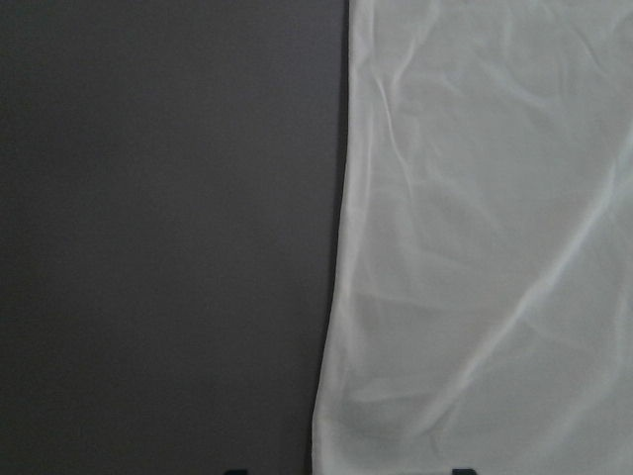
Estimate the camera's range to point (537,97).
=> approx. 19.7 centimetres
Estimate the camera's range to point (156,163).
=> approx. 17.5 centimetres
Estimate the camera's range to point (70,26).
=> approx. 17.7 centimetres
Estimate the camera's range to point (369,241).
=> approx. 18.3 centimetres
